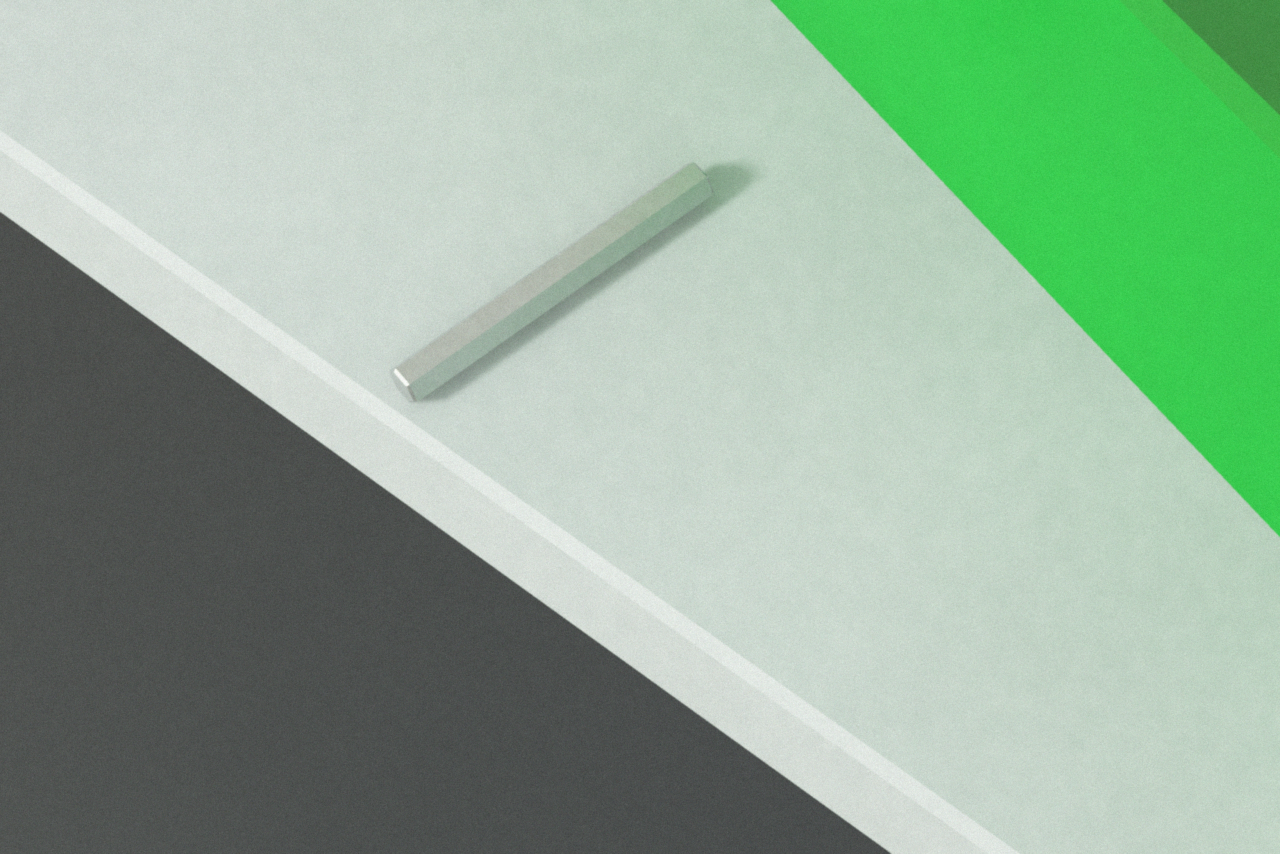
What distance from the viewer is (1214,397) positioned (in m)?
0.400

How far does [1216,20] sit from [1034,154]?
0.060m

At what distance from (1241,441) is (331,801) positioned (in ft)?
2.601

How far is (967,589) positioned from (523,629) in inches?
31.02

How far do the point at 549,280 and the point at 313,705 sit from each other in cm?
77.1

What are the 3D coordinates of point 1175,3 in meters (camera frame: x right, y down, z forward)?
(0.085, -0.068, 0.447)

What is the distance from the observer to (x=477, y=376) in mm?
420

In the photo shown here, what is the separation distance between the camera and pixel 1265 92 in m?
0.439

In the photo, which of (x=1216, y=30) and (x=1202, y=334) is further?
(x=1216, y=30)

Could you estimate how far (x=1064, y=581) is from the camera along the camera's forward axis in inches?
15.94

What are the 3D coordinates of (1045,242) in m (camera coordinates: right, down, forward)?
(0.060, -0.028, 0.417)

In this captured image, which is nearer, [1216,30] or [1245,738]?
[1245,738]

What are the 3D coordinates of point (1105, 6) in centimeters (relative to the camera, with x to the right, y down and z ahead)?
(6.0, -5.5, 36.3)

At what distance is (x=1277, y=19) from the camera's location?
1.461ft

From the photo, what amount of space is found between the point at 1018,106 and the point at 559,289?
74 millimetres

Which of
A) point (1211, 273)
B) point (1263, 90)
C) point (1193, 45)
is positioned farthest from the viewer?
point (1263, 90)

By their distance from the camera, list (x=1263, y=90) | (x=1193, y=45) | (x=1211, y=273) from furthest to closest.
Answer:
(x=1263, y=90), (x=1211, y=273), (x=1193, y=45)

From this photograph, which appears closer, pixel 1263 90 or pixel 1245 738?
pixel 1245 738

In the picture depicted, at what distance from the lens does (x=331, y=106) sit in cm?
44.1

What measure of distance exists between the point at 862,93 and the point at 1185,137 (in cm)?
8.5

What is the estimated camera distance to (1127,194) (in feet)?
1.271

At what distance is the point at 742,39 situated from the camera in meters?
0.447

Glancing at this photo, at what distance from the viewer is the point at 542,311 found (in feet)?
1.381
